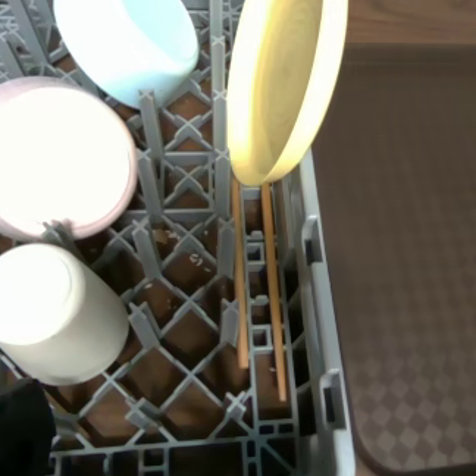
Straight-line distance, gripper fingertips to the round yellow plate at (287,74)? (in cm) 29.9 cm
